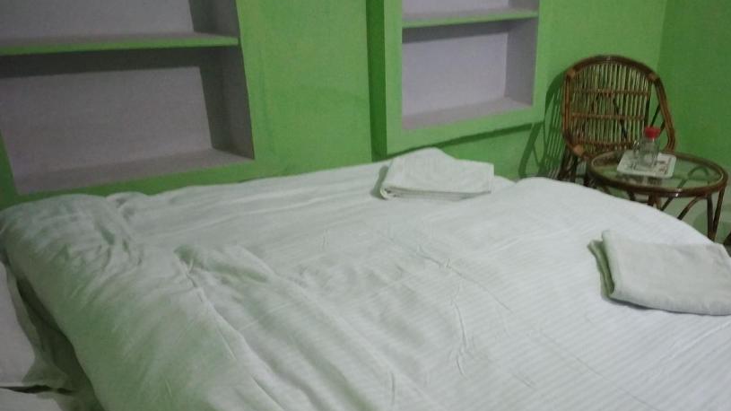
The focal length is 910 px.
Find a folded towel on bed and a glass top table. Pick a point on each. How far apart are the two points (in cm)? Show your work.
Folded towel on bed: at (676, 277), depth ≈ 226.2 cm
Glass top table: at (664, 189), depth ≈ 311.3 cm
Offset across the image ≈ 36.2 cm
Depth offset = 311.3 − 226.2 = 85.1 cm
Distance = √(offset across the image² + depth offset²) = √(36.2² + 85.1²) = 92.5 cm
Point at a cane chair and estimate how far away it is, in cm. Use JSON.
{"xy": [610, 109], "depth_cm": 390.2}
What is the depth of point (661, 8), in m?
4.155
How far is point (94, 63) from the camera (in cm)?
278.6
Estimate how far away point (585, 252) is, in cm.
237.4
